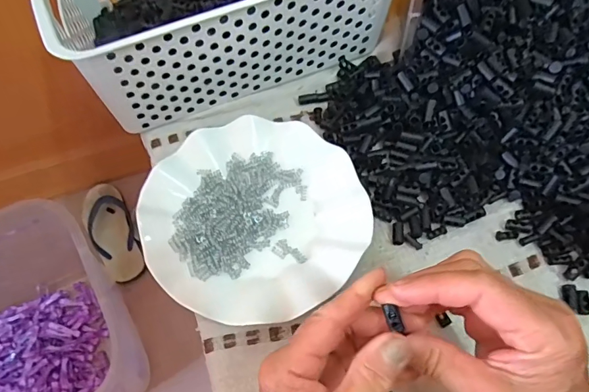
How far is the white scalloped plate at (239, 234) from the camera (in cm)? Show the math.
Edge pixels: (136, 219), (373, 219)
Physical span ≈ 20.0 cm
Apparent span = 373 − 136 = 237 px
Focal length ≈ 430 px
Depth = focal length × physical span ÷ apparent span = 430 × 20.0 ÷ 237 = 36.3 cm
